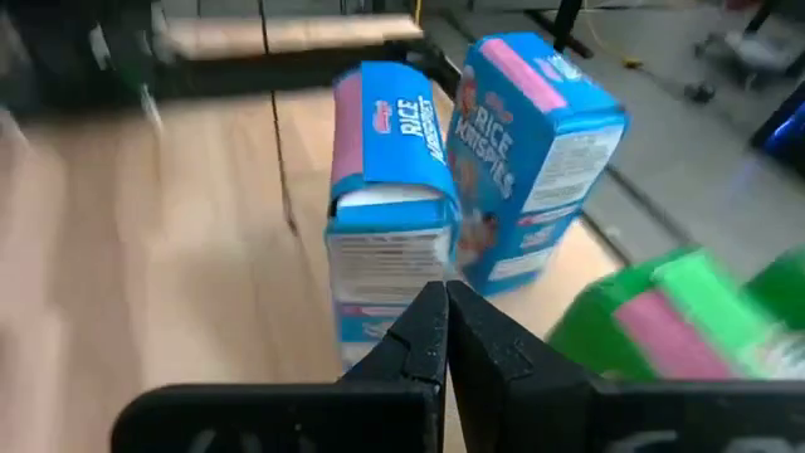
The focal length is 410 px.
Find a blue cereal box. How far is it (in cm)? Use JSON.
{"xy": [537, 125], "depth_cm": 16.3}
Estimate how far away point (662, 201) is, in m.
1.857
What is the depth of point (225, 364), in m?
0.244
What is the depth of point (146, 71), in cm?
39.5
